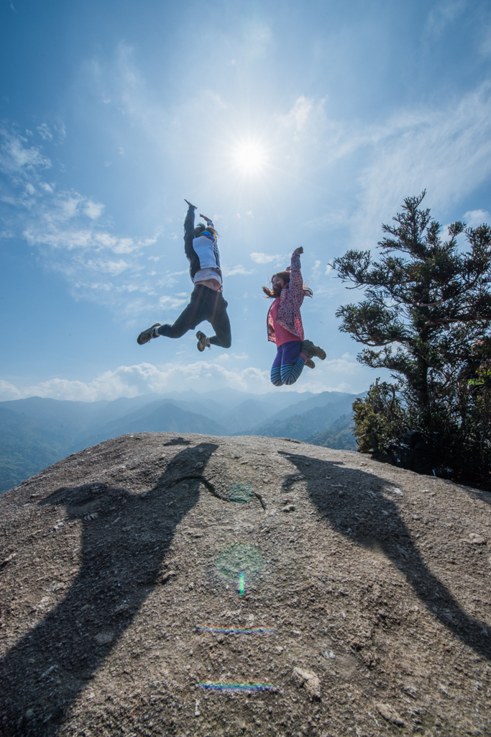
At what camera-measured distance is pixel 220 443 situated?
18.0ft

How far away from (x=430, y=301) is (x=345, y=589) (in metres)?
6.96

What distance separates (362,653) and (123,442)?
5.05 m

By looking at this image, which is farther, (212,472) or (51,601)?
(212,472)

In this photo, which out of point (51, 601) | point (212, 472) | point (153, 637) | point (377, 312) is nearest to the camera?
point (153, 637)

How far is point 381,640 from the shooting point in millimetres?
1887

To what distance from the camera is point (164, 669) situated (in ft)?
5.70

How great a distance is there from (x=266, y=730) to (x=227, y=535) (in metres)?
1.40

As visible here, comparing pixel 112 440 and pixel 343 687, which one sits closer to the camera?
pixel 343 687

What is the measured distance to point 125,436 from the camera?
6227mm

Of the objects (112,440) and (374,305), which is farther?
(374,305)

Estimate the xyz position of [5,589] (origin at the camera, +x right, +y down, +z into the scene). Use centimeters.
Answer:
(-206, 189, 255)

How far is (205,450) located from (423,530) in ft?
9.90

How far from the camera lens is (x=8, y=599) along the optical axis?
8.02 ft

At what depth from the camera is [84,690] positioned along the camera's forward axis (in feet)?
5.49

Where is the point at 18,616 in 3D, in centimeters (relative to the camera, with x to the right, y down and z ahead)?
(-174, 190, 228)

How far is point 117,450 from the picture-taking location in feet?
17.7

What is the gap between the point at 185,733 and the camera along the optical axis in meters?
1.43

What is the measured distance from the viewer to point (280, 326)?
6328mm

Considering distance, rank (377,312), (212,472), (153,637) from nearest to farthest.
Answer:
1. (153,637)
2. (212,472)
3. (377,312)

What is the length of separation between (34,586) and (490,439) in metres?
5.94

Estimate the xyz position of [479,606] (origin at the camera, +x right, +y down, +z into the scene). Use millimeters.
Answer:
(1716, 1740, 2178)

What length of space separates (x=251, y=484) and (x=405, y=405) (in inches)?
170
